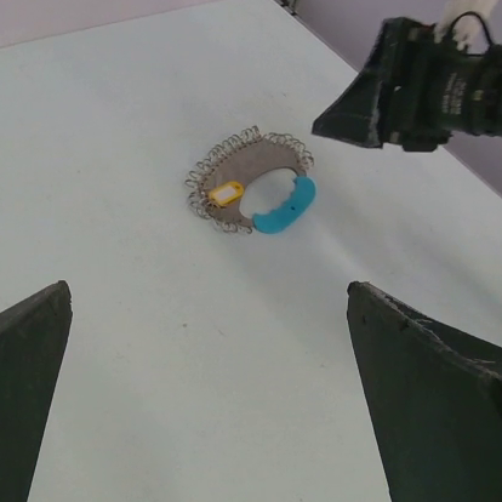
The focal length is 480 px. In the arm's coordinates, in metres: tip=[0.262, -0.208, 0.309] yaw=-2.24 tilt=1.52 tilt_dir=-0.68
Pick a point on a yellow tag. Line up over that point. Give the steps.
Yellow tag: pixel (226, 193)
Going straight down, the gripper lands at: (129, 473)
Offset right in the picture ~ 0.086 m
Offset up in the picture ~ 0.308 m
Picture right, in the arm's axes = (cos(yaw), sin(yaw)) = (cos(-2.24), sin(-2.24)) = (-0.620, -0.784)
Picture up, in the arm's axes = (-sin(yaw), cos(yaw)) = (0.784, -0.620)
Move = offset right * picture right + offset up * picture up = 0.086 * (-0.620, -0.784) + 0.308 * (0.784, -0.620) = (0.188, -0.258) m
New position = tip + move = (0.262, -0.208) + (0.188, -0.258) = (0.450, -0.466) m
Length of the move = sqrt(0.188**2 + (-0.258)**2) = 0.319 m
Lined up to begin with (within 0.02 m)? 0.319 >= 0.02, so no
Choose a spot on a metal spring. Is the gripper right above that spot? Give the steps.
Metal spring: pixel (199, 199)
Going straight down, the gripper lands at: (129, 473)
Offset right in the picture ~ 0.053 m
Offset up in the picture ~ 0.294 m
Picture right, in the arm's axes = (cos(yaw), sin(yaw)) = (cos(-2.24), sin(-2.24)) = (-0.620, -0.784)
Picture up, in the arm's axes = (-sin(yaw), cos(yaw)) = (0.784, -0.620)
Move = offset right * picture right + offset up * picture up = 0.053 * (-0.620, -0.784) + 0.294 * (0.784, -0.620) = (0.198, -0.224) m
New position = tip + move = (0.262, -0.208) + (0.198, -0.224) = (0.460, -0.432) m
Length of the move = sqrt(0.198**2 + (-0.224)**2) = 0.299 m
Lined up (within 0.02 m)? 0.299 >= 0.02, so no
